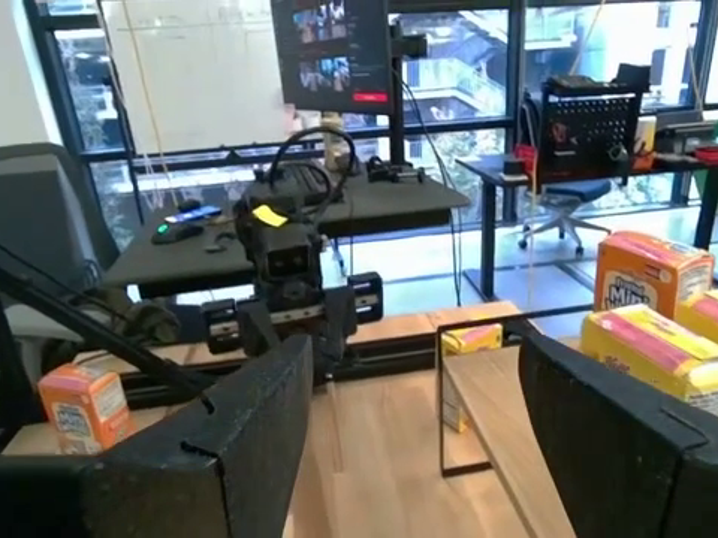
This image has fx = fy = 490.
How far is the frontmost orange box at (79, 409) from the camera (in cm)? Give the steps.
Actual size ≈ 8.4 cm
Opposite edges: (50, 419), (123, 394)
Size in the image = sqrt((123 - 50)^2 + (419 - 394)^2) = 77 px
Distance from the camera = focal length * actual size / size in the image = 490 * 8.4 / 77 = 53.5 cm
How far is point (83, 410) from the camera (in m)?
0.51
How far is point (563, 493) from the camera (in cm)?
8.6
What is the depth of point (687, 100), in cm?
371.0
